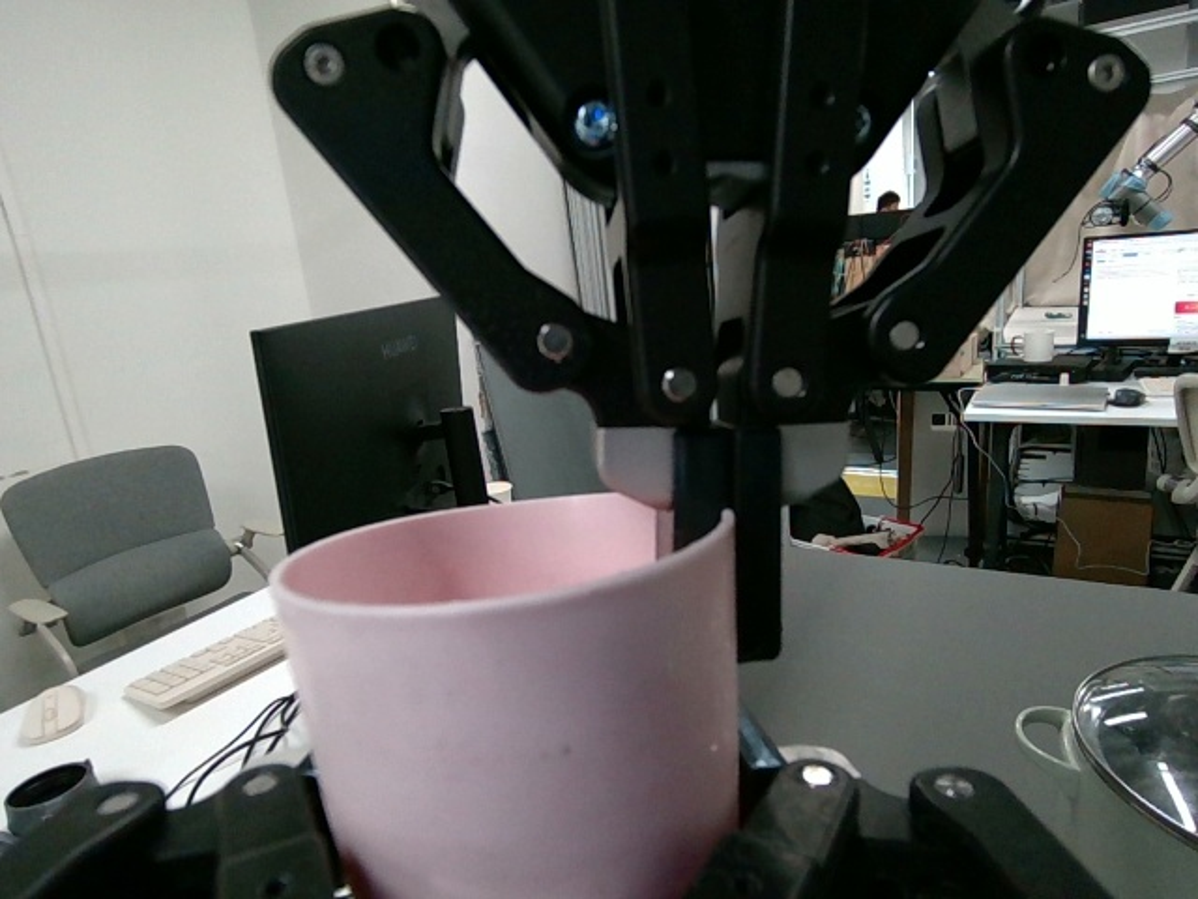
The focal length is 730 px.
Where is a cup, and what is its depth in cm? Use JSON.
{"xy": [517, 678], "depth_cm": 8.2}
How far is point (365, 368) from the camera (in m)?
0.80
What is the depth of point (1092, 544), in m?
2.37
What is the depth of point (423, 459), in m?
0.94
